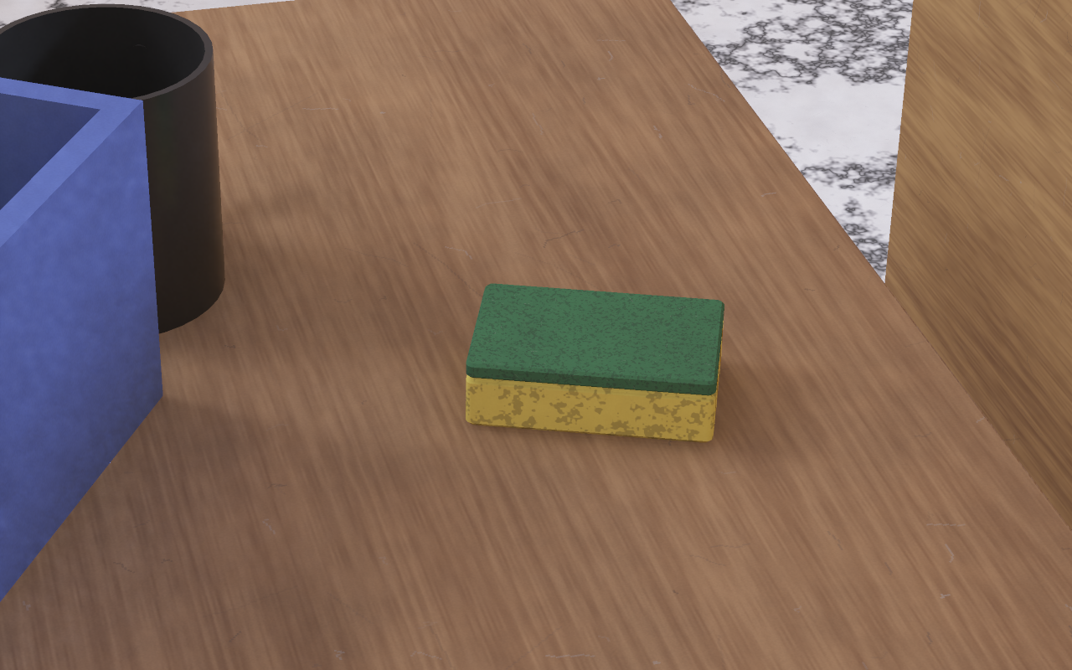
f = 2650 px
distance camera the surface at (8, 17)
Answer in mm.
Answer: 2684
The sponge at (595, 363) vs the surface at (47, 7): is the first one nearer the camera? Return a boolean.
Answer: True
Measure how far the sponge at (595, 363) and the surface at (57, 96) are from each other. Answer in mm.
Answer: 209
Range to the surface at (117, 266)? Answer in mm.
Answer: 904
What's the depth to the surface at (586, 322)? Answer in mm.
Answer: 961
Need depth of the surface at (591, 431) from the camera. Answer in mm.
Answer: 945
What's the depth to the surface at (57, 96)? Answer in mm.
Answer: 902
